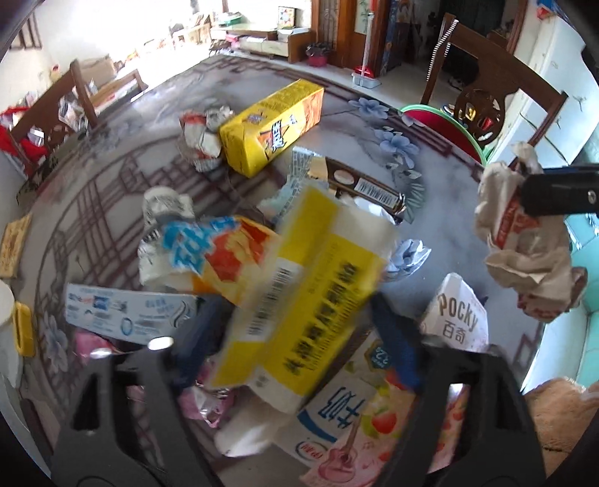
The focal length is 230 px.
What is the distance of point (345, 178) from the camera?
0.598 feet

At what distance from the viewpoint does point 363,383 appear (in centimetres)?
11.6

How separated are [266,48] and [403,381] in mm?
3108

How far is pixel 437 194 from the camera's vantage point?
0.760ft

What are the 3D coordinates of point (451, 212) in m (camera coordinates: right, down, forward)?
(0.175, -0.026, 0.220)

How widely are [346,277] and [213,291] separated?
8.4 centimetres

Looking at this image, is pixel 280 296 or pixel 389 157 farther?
pixel 389 157

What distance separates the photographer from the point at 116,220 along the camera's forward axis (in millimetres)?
223

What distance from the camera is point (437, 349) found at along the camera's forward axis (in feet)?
0.216

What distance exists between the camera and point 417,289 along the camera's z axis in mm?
182

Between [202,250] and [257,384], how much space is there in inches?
3.30

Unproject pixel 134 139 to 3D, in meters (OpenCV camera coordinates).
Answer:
(-0.282, -0.166, 0.301)

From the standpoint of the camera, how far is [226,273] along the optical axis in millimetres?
128

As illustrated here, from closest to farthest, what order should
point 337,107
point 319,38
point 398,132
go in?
point 398,132 → point 337,107 → point 319,38

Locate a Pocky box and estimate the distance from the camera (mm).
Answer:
(456, 314), 117 mm

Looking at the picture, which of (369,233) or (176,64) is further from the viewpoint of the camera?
(176,64)

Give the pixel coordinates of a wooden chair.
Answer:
(487, 93)

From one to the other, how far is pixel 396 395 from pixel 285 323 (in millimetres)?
73

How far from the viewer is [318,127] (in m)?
0.284
